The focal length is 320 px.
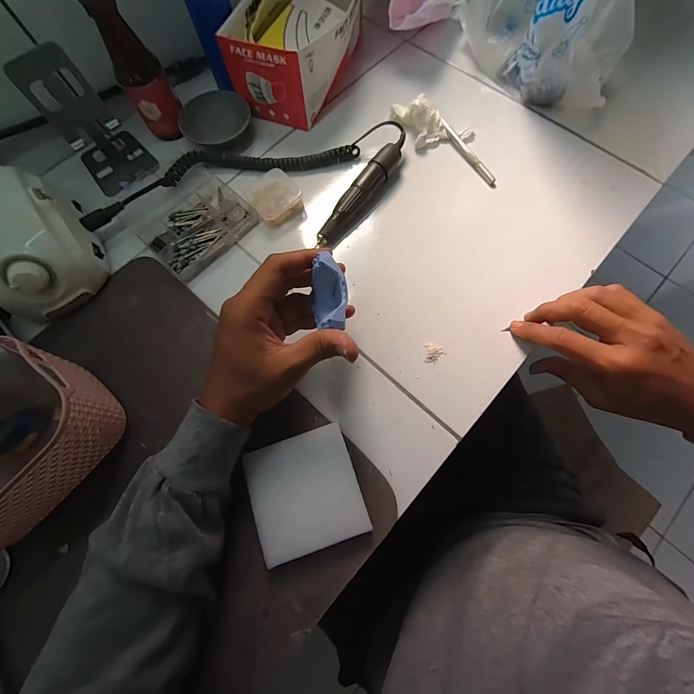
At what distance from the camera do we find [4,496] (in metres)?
0.222

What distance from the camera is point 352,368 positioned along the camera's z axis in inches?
12.79

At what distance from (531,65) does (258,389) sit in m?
0.512

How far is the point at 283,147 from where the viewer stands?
0.421 m

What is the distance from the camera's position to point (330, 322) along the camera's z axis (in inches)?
9.49

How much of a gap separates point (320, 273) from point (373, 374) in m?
0.120

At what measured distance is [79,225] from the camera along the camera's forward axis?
1.125 feet

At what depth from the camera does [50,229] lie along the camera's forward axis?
0.307 m

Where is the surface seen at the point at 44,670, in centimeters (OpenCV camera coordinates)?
(-18.7, 20.0, 19.6)

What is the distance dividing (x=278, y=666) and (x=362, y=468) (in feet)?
0.533

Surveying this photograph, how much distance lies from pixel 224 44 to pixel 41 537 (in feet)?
1.747

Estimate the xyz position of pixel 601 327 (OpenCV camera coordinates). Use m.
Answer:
(0.217, -0.017, 0.270)

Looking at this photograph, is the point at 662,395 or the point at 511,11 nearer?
the point at 662,395

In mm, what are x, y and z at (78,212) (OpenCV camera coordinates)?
(-306, -153, 361)

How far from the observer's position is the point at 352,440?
0.305 metres

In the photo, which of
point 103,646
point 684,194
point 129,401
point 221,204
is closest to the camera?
point 103,646

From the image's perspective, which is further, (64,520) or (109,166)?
(109,166)

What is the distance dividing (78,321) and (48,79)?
0.252 metres

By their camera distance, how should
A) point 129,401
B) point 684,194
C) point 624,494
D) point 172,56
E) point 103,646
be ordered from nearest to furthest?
point 103,646
point 129,401
point 172,56
point 624,494
point 684,194

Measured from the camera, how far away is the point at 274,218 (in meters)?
0.369

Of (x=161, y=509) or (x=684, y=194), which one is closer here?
(x=161, y=509)

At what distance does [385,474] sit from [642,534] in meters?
1.118

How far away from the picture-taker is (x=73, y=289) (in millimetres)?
331
